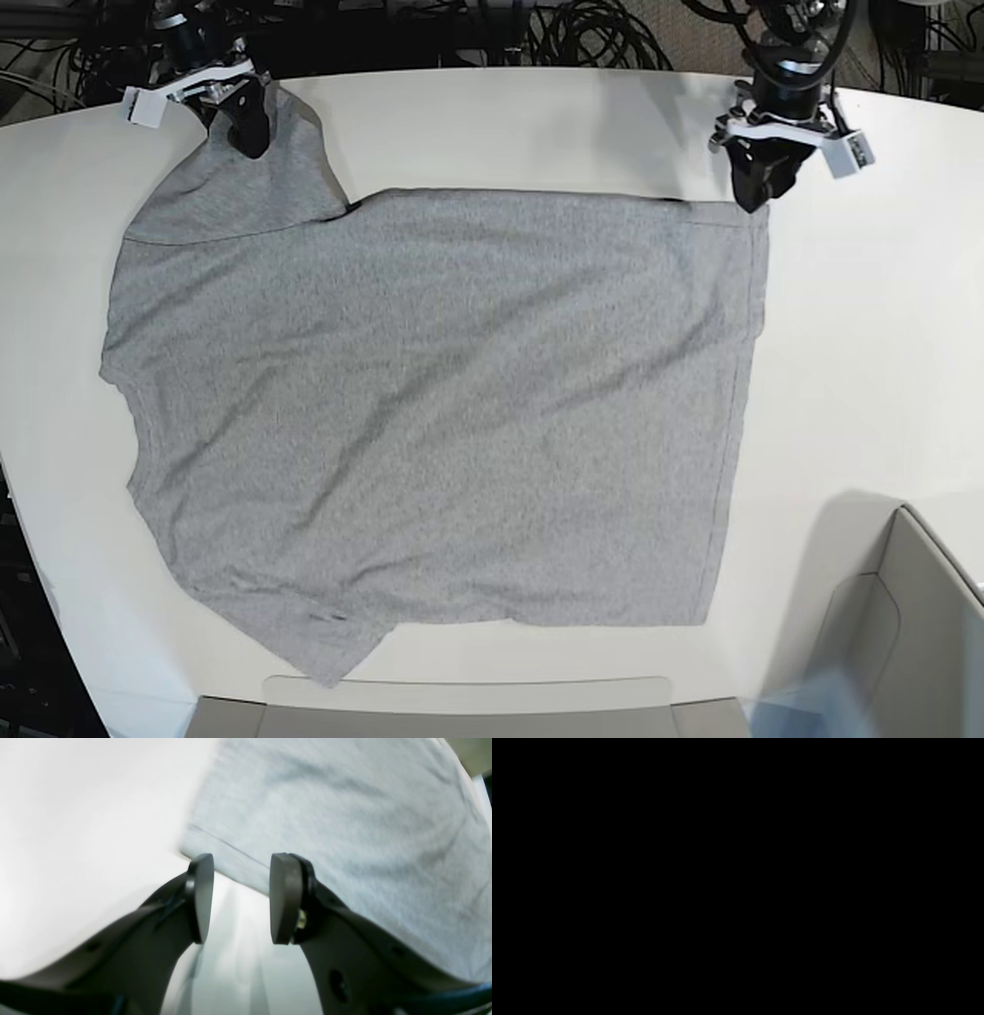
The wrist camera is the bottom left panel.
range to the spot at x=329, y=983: 7.7 centimeters.
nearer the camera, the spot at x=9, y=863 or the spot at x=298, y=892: The spot at x=298, y=892.
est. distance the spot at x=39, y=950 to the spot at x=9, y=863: 5.1 centimeters.
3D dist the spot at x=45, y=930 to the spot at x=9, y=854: 4.6 centimeters.
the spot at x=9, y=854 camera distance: 11.3 centimeters.
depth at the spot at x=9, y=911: 10.8 centimeters.
